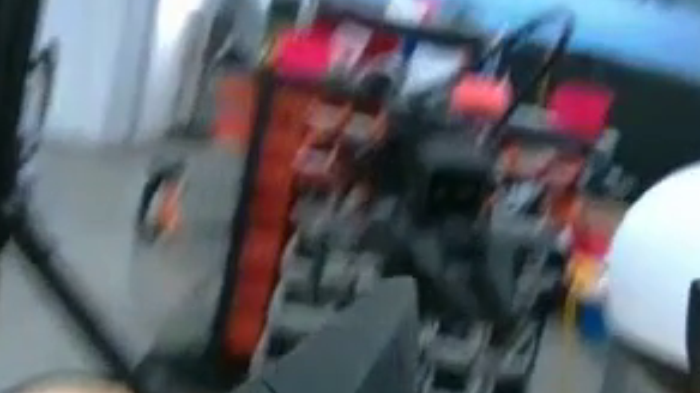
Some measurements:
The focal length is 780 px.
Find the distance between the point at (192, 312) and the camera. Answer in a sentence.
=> The estimated depth of the point at (192, 312) from the camera is 3.02 m.
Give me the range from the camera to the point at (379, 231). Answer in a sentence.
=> From where the picture was taken, the point at (379, 231) is about 0.51 m away.
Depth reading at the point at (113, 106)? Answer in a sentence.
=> Measured from the camera, the point at (113, 106) is 5.36 m away.
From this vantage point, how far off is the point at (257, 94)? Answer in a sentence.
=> The camera is separated from the point at (257, 94) by 2.71 m.
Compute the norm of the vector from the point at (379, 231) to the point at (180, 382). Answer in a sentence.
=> The 3D distance between the point at (379, 231) and the point at (180, 382) comes to 2.39 m.
